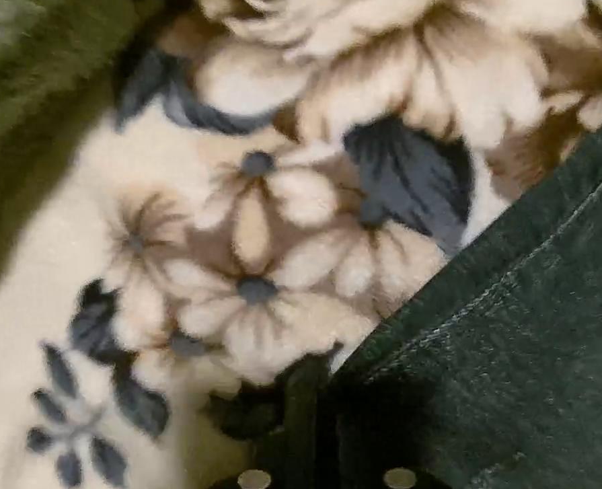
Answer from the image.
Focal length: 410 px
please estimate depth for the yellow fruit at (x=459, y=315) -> No yellow fruit in view
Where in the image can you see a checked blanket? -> No checked blanket visible
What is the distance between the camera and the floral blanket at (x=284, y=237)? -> 14.8 cm
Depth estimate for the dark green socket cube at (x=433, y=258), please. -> Not in this picture
